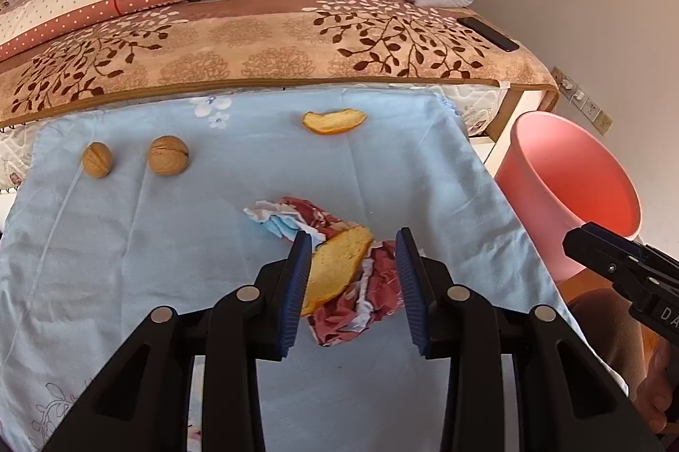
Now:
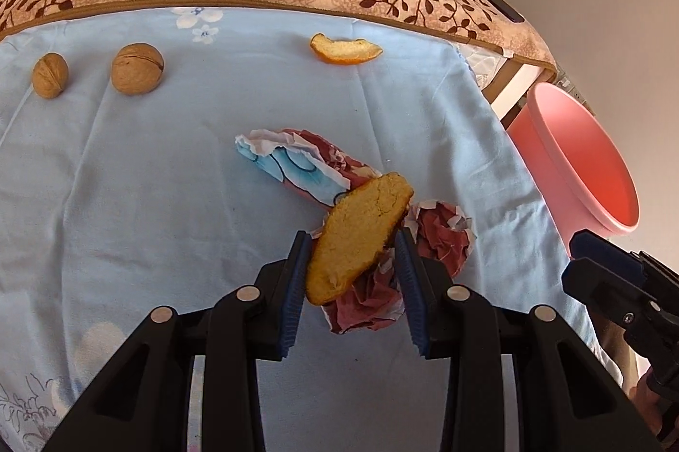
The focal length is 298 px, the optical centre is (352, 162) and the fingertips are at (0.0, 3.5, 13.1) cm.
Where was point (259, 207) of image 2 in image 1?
[265, 255]
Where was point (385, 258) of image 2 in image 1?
[351, 288]
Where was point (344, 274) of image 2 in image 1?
[317, 301]
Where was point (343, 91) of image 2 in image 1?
[333, 158]
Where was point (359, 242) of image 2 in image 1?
[333, 279]
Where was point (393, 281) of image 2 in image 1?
[358, 302]
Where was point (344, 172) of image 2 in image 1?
[323, 228]
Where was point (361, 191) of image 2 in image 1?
[333, 241]
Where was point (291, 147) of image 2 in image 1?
[281, 214]
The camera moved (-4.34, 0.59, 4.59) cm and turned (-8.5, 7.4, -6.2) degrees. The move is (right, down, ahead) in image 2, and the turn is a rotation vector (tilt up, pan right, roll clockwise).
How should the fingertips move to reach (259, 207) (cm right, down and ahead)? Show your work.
In image 1: (265, 255)
Lens distortion: too large to triangulate
Estimated depth ≈ 15.1 cm
Right of the camera ≈ -5.0 cm
Down from the camera ≈ 2.4 cm
From the fingertips = (right, down, depth) − fingertips = (-5.0, 2.4, 15.1) − (0.0, 3.5, 13.1) = (-5.0, -1.1, 2.0) cm
If I closed now, would that point be between the fingertips? no
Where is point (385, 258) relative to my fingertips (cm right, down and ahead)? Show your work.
In image 1: (351, 288)
Lens distortion: small
Without the rotation = (351, 288) rotated by (8.5, -7.4, 6.2) degrees = (302, 237)
Shift in x = 302 − 385 = -83 px
Pixels from centre = 302 − 352 = -50 px
Depth = (focal length × move right − pixels from centre × move ahead) ÷ shift = (298 × (-4.34) − (-50) × 4.59) ÷ (-83) = (-1293.32 − (-229.5)) ÷ (-83) = -1063.82 ÷ (-83) = 12.8 cm
Right of the camera ≈ 1.4 cm
Down from the camera ≈ 4.3 cm
From the fingertips = (right, down, depth) − fingertips = (1.4, 4.3, 12.8) − (0.0, 3.5, 13.1) = (1.4, 0.8, -0.3) cm
If I closed now, would that point be between the fingertips? yes
